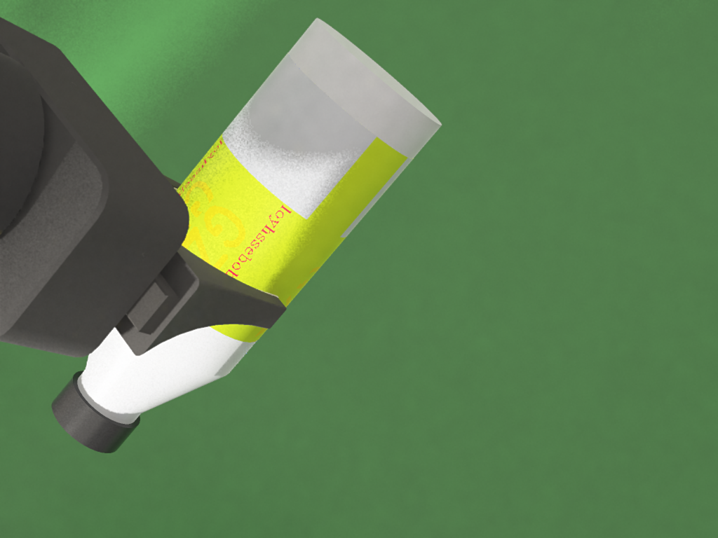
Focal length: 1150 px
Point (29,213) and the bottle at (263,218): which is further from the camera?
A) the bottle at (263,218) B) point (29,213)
A)

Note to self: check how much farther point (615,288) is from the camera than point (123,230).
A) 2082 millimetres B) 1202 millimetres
B)

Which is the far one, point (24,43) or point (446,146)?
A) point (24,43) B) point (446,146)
B)

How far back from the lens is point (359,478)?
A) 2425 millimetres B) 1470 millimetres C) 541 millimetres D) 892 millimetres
B)

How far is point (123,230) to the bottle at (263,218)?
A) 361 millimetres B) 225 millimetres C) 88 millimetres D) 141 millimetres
C)

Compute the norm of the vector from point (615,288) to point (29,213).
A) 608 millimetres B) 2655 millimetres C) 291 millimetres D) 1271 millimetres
D)

